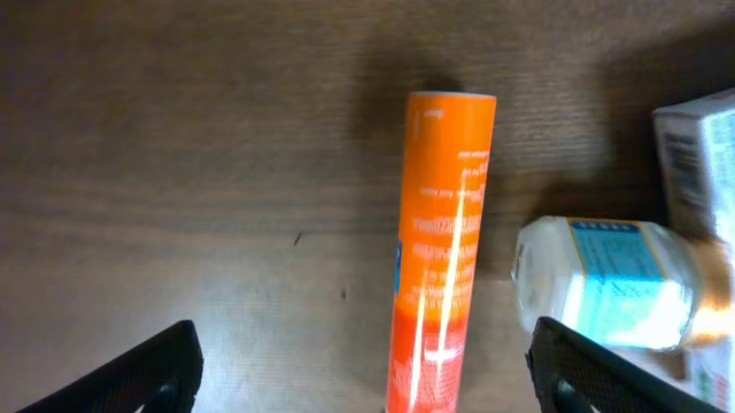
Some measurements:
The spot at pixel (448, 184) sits 11.5 centimetres from the camera.
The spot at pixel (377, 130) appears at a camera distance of 14.2 centimetres.
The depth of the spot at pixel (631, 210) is 14.1 centimetres.
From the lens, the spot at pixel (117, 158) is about 15.6 centimetres away.
